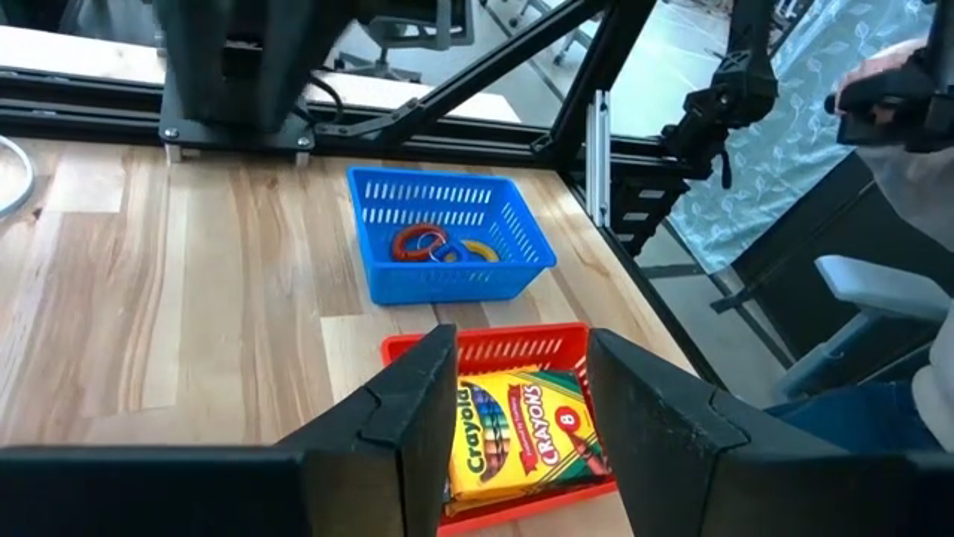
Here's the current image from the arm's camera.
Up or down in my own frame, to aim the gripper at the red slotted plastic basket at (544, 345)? down
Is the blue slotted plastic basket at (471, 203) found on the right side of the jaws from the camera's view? no
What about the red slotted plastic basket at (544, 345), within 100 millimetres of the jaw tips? no
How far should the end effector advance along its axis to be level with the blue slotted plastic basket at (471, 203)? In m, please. 0.356 metres
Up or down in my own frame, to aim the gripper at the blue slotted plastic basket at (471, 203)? down
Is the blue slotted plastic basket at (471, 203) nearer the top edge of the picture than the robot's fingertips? yes
